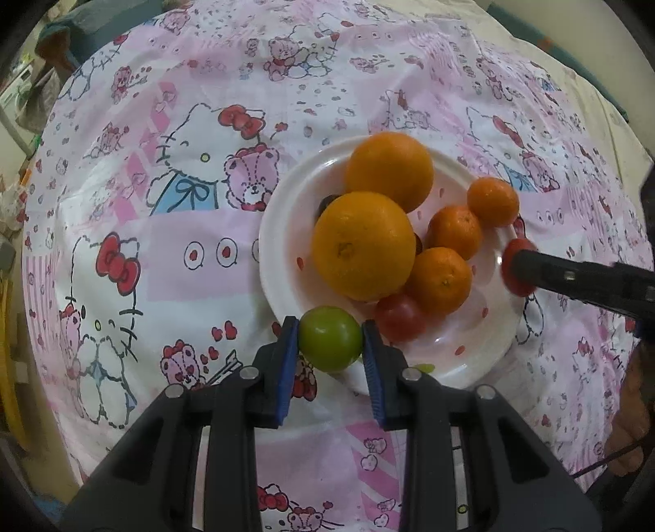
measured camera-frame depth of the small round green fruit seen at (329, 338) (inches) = 4
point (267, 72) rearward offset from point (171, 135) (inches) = 2
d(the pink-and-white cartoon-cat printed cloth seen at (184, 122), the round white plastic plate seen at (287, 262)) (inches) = 7
